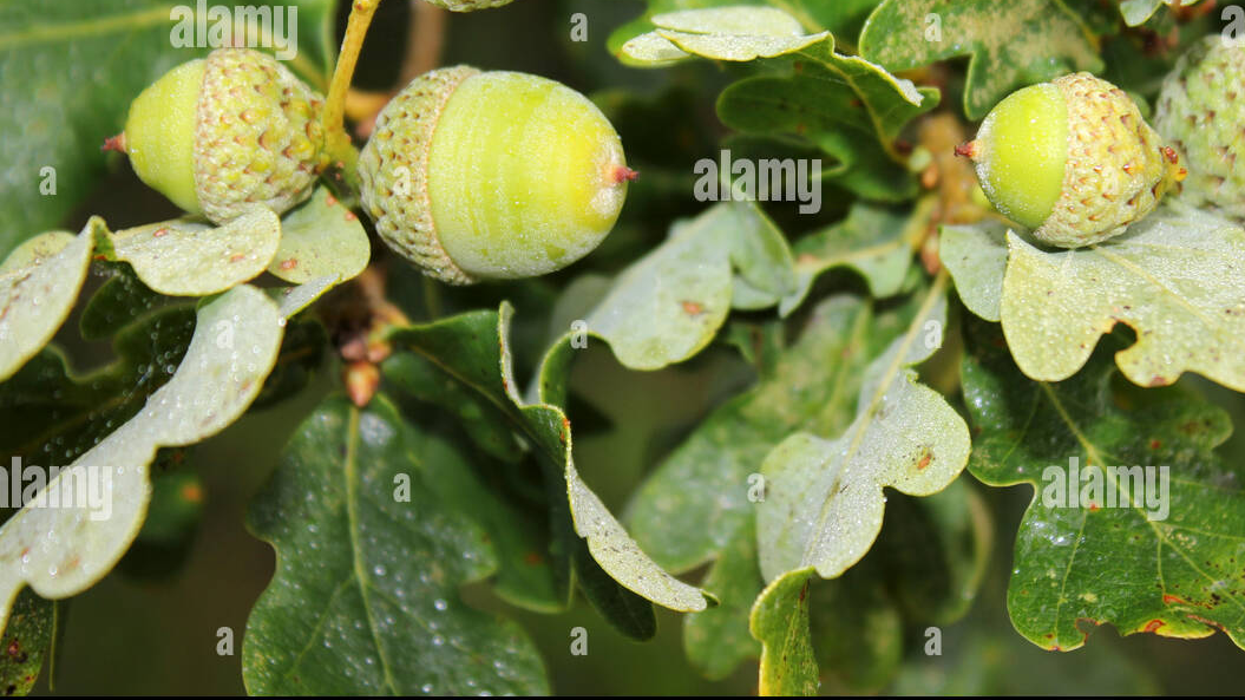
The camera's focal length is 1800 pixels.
1. Quick check: the acorn near x=491, y=175 wider than 2 inches? Answer yes or no.
no
2. Could you work out the distance between the acorn near x=491, y=175 and the acorn stem near x=354, y=46?
0.7 inches
